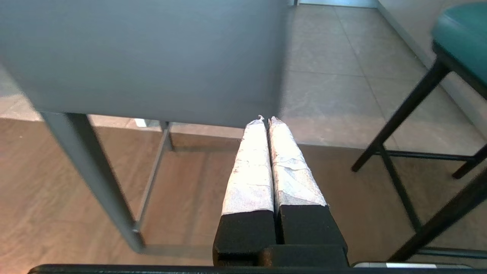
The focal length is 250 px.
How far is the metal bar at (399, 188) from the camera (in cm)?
72.8
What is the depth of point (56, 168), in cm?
91.7
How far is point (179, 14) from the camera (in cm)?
23.9
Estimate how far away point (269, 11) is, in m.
0.229
